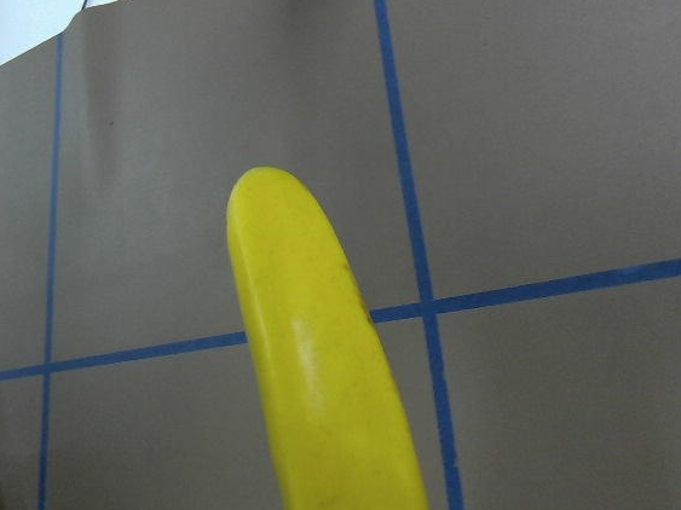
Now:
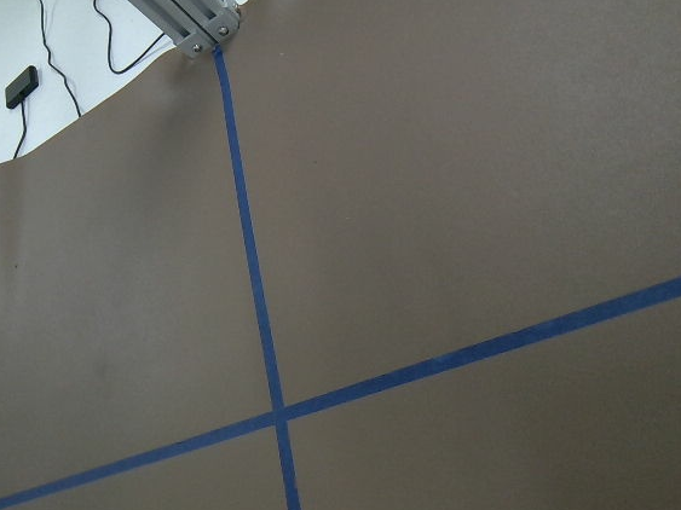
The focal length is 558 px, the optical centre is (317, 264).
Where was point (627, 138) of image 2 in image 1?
out of view
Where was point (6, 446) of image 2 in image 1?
[107, 306]
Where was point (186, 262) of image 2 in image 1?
[321, 139]
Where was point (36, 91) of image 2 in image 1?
out of view
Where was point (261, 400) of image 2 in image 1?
[409, 290]
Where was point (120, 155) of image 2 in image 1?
[239, 11]
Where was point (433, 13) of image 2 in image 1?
out of view
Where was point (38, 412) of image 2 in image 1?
[143, 277]
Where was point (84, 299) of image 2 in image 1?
[195, 166]
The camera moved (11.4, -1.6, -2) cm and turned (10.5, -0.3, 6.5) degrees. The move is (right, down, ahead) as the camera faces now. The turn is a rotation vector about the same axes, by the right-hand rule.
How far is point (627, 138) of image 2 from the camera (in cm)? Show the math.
In image 1: out of view, so can't triangulate
Depth by eye ~ 33.6 cm
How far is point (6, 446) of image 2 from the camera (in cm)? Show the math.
In image 1: (107, 306)
Lens distortion: small
Corrected for the turn = (107, 306) rotated by (-10.5, 0.3, -6.5) degrees = (115, 436)
Parallax in x = 115 - 6 = 109 px
Pixels from centre = 115 - 317 = -202 px
Depth = (focal length * move right - pixels from centre * move ahead) / parallax = (558 * 11.4 - (-202) * (-2)) / 109 = (6361.2 - 404) / 109 = 5957.2 / 109 = 54.7 cm
